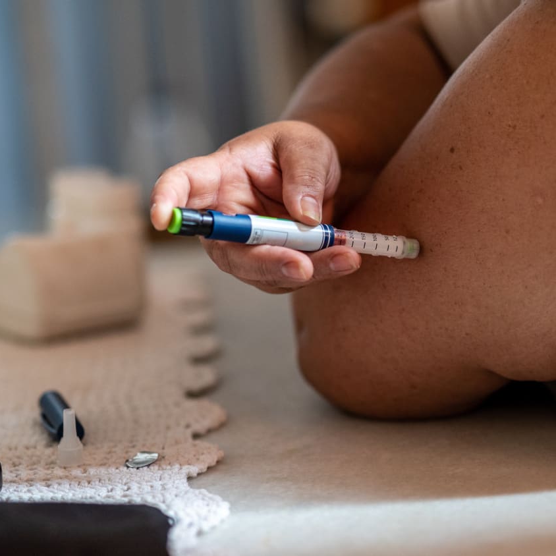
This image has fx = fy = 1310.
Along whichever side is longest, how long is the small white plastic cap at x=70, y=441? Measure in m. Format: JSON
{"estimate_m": 0.032}
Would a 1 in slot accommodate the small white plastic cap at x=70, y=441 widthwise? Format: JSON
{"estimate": true}
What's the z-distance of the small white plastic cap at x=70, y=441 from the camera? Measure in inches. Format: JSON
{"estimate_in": 29.3}
